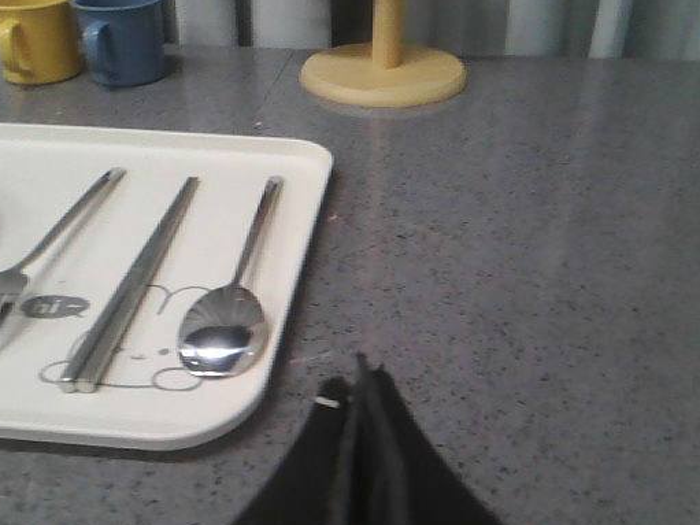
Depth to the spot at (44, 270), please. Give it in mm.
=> Roughly 347 mm from the viewpoint.
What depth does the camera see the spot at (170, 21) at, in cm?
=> 69.3 cm, roughly.
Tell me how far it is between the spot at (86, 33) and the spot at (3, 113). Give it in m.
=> Just about 0.093 m.
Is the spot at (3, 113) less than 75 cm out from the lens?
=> yep
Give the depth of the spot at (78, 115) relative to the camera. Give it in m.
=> About 0.526 m.
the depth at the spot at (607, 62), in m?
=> I'd estimate 0.657 m.
